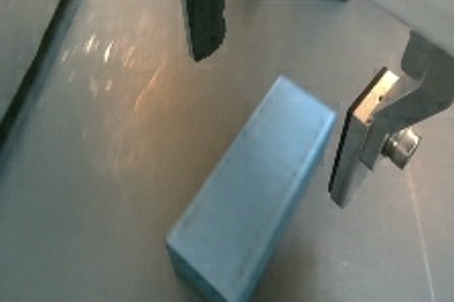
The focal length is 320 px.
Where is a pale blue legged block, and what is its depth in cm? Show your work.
Location: (225, 240)
Edge pixels: (211, 176), (289, 215)
Span in the image = √((289 - 211)² + (215 - 176)²) = 87 px
Actual span ≈ 4.1 cm
Distance from the camera = focal length × actual span / span in the image = 320 × 4.1 / 87 = 15.1 cm
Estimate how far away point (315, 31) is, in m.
0.253
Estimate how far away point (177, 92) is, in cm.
21.6
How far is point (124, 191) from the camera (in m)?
0.182
